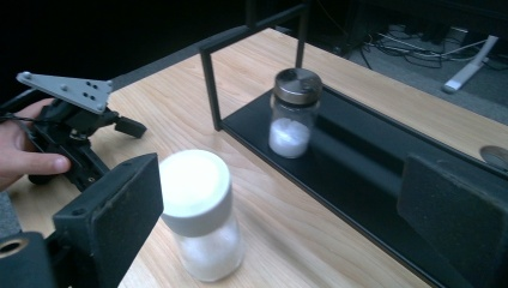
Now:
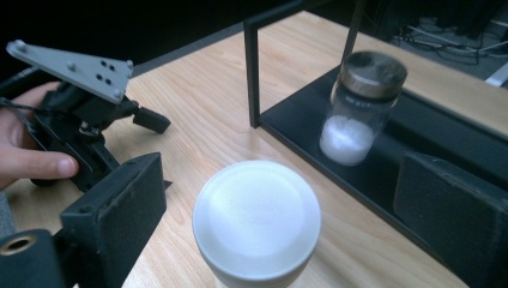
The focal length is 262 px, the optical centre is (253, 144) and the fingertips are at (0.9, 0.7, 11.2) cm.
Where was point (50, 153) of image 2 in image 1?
[48, 154]
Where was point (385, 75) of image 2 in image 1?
[304, 86]
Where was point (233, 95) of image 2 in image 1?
[201, 103]
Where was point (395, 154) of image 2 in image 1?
[329, 147]
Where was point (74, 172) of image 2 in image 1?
[67, 168]
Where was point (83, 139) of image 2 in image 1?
[73, 143]
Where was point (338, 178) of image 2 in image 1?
[281, 168]
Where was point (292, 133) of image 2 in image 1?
[248, 134]
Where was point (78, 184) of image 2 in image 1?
[70, 178]
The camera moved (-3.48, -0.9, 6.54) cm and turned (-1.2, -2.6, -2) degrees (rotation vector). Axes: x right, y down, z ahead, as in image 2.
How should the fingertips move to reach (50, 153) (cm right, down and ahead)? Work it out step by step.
Match in image 1: (48, 154)
Lens distortion: small
With the camera's turn undone = (48, 154) rotated by (1.2, 2.6, 2) degrees = (66, 142)
Disparity in x = 66 − 50 = 16 px
Pixels from centre = 66 − 253 = -187 px
Depth = (focal length × move right − pixels from centre × move ahead) ÷ disparity = (262 × (-3.48) − (-187) × 6.54) ÷ 16 = (-911.76 − (-1222.98)) ÷ 16 = 311.22 ÷ 16 = 19.5 cm
Right of the camera ≈ -15.3 cm
Down from the camera ≈ 0.6 cm
From the fingertips = (right, down, depth) − fingertips = (-15.3, 0.6, 19.5) − (0.9, 0.7, 11.2) = (-16.2, -0.1, 8.3) cm
If I closed now, would that point be between the fingertips? no
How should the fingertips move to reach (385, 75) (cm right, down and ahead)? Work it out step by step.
Match in image 1: (304, 86)
Lens distortion: small
With the camera's turn undone = (304, 86) rotated by (1.2, 2.6, 2) degrees = (319, 82)
Disparity in x = 319 − 385 = -66 px
Pixels from centre = 319 − 253 = 66 px
Depth = (focal length × move right − pixels from centre × move ahead) ÷ disparity = (262 × (-3.48) − 66 × 6.54) ÷ (-66) = (-911.76 − 431.64) ÷ (-66) = -1343.4 ÷ (-66) = 20.4 cm
Right of the camera = (x − centre x) × depth ÷ focal length = (385 − 253) × 20.4 ÷ 262 = 10.3 cm
Down from the camera = (y − centre y) × depth ÷ focal length = (75 − 144) × 20.4 ÷ 262 = -5.4 cm
From the fingertips = (right, down, depth) − fingertips = (10.3, -5.4, 20.4) − (0.9, 0.7, 11.2) = (9.4, -6.1, 9.2) cm
If I closed now, would that point be between the fingertips? no
